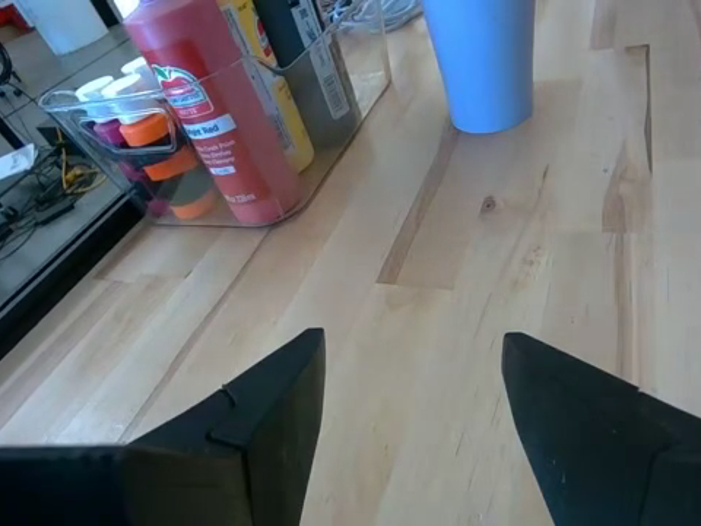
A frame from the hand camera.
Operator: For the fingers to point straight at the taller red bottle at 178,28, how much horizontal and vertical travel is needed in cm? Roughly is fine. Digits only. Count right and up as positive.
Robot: -11, 9
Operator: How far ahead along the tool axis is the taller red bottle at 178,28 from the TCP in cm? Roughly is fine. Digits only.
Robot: 16
